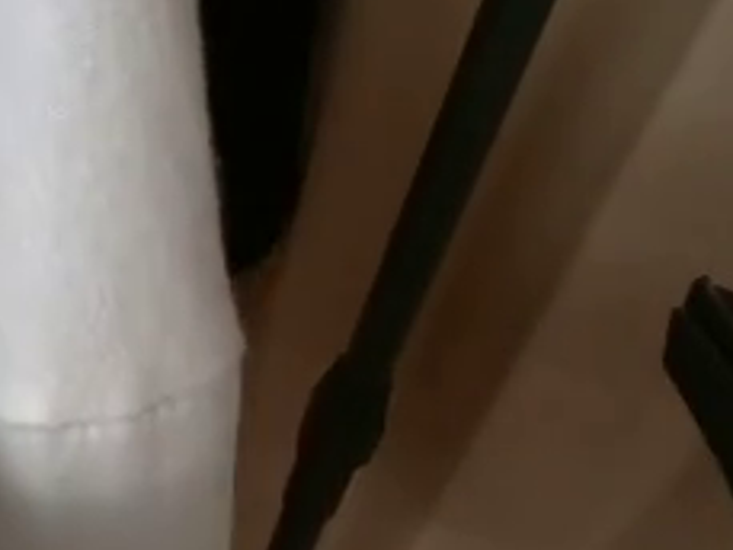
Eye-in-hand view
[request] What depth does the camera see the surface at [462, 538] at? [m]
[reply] 0.892 m
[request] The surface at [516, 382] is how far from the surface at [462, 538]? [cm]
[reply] 20.6 cm
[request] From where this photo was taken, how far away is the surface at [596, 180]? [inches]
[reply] 24.4 in
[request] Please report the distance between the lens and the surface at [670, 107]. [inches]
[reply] 22.3 in
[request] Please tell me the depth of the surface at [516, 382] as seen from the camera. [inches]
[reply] 29.7 in
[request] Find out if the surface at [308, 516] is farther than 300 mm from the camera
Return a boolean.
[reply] true
